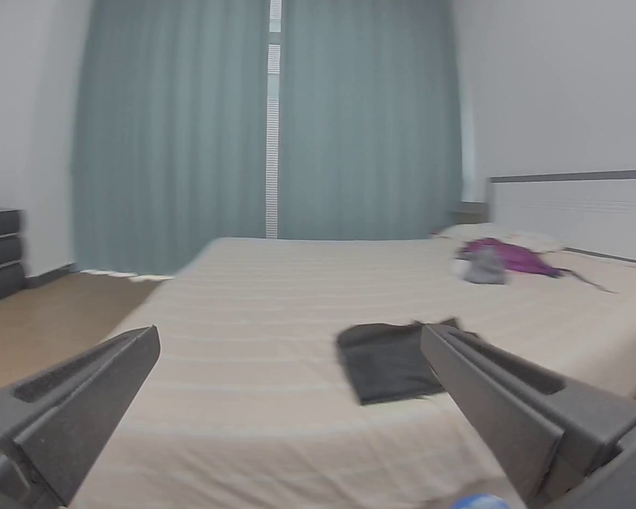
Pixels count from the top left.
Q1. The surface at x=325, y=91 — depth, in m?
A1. 1.874 m

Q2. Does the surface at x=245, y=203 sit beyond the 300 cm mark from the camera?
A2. No

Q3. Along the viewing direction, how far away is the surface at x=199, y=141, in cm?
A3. 180.7 cm

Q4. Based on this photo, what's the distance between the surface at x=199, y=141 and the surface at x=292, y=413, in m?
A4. 1.935 m

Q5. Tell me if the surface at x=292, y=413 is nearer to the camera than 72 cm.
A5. Yes

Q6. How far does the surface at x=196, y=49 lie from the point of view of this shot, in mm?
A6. 1619 mm

